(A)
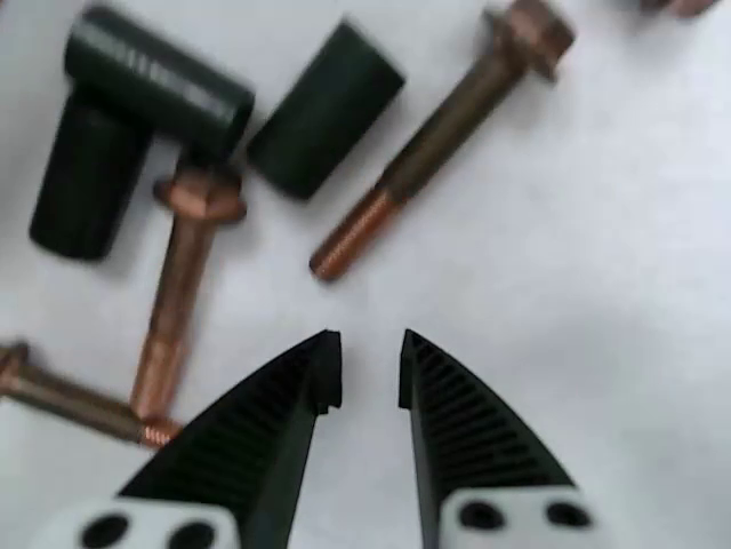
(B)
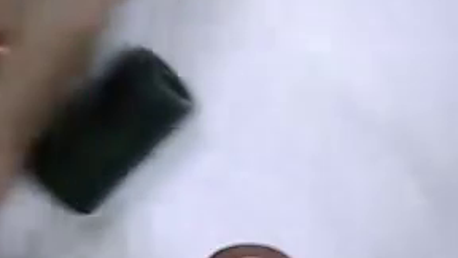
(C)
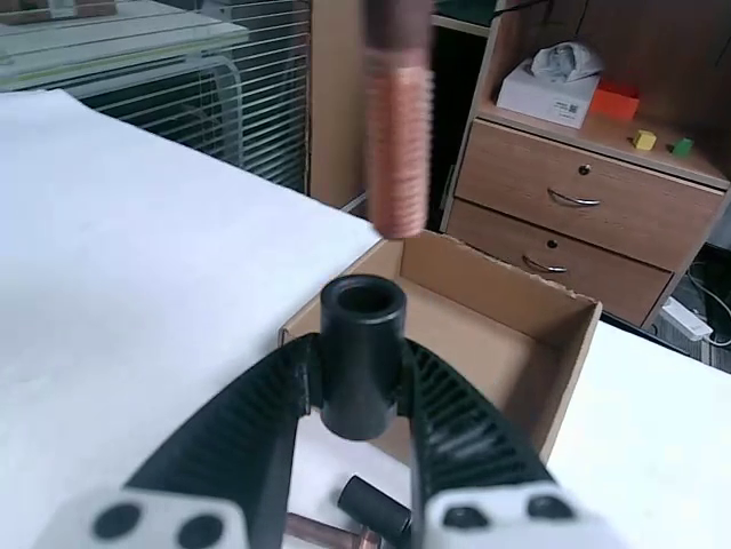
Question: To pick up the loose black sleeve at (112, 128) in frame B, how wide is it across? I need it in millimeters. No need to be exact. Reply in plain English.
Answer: My estimate is 22 mm.

